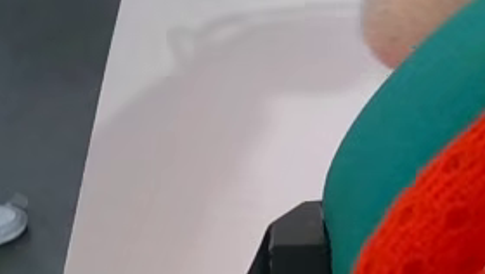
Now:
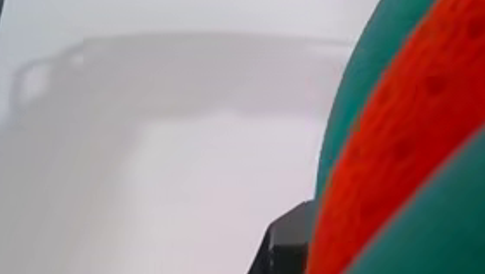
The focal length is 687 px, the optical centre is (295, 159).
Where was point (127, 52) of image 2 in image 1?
[235, 50]
